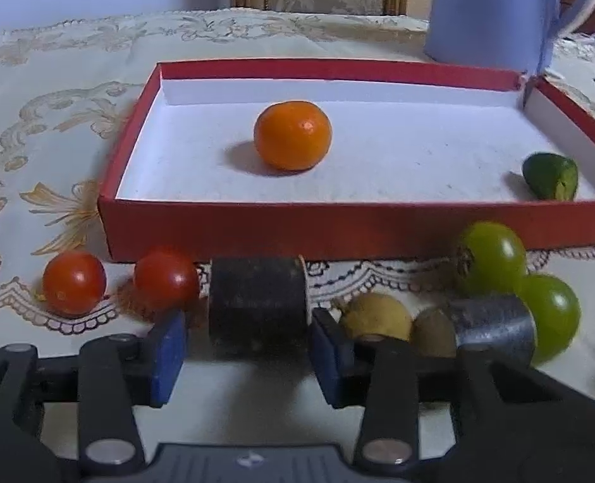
> How far off is the spot at column 410, row 177 from the spot at column 267, row 152?
A: 53 cm B: 16 cm C: 9 cm D: 29 cm
C: 9 cm
> The spot at column 300, row 394 is it farther from camera than the spot at column 566, row 189?
A: Yes B: No
B: No
> Depth-wise, the spot at column 381, row 90 or the spot at column 12, row 236: which comes first?
A: the spot at column 12, row 236 B: the spot at column 381, row 90
A: the spot at column 12, row 236
> Estimate how far from the lens the spot at column 52, row 274 is.
A: 36 cm B: 7 cm C: 16 cm
C: 16 cm
> What distance separates the spot at column 267, row 152 from the camera?
A: 55 cm B: 12 cm C: 25 cm D: 5 cm
C: 25 cm
> Compute the norm of the vector from the spot at column 381, row 90 to the spot at column 300, row 394.
A: 42 cm B: 27 cm C: 66 cm
B: 27 cm
